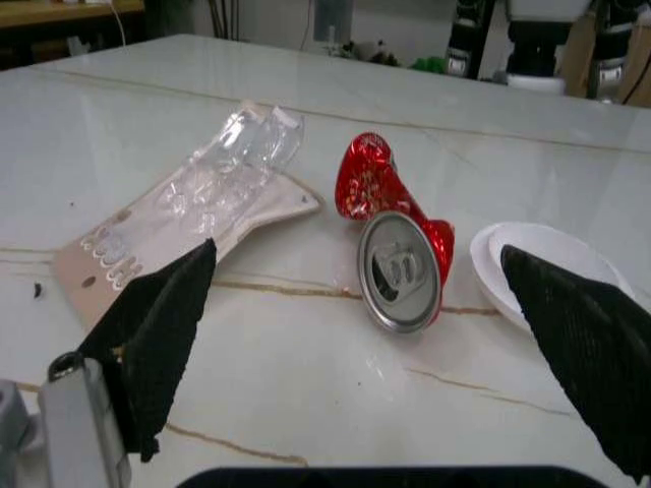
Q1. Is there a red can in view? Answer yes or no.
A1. yes

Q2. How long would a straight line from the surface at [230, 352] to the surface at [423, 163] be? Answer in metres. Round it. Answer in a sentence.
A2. The vector from the surface at [230, 352] to the surface at [423, 163] has a length of 0.25 m.

